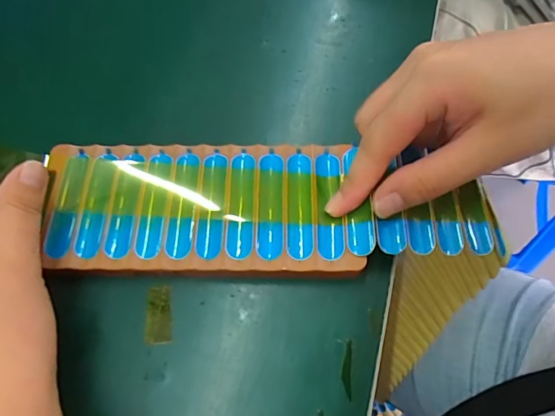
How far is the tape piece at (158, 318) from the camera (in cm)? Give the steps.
Endpoints: (158, 285), (158, 344)
Actual span ≈ 3.0 cm
Apparent span = 344 - 285 = 59 px
Focal length ≈ 430 px
Distance = focal length · actual span / apparent span = 430 · 3.0 / 59 = 21.9 cm
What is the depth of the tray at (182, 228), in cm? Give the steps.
Endpoints: (44, 254), (365, 258)
Actual span ≈ 17.0 cm
Apparent span = √((365 - 44)² + (258 - 254)²) = 321 px
Distance = focal length · actual span / apparent span = 430 · 17.0 / 321 = 22.8 cm
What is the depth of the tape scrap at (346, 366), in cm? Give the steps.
Endpoints: (349, 339), (348, 401)
Actual span ≈ 2.9 cm
Apparent span = √((349 - 348)² + (401 - 339)²) = 62 px
Distance = focal length · actual span / apparent span = 430 · 2.9 / 62 = 20.1 cm
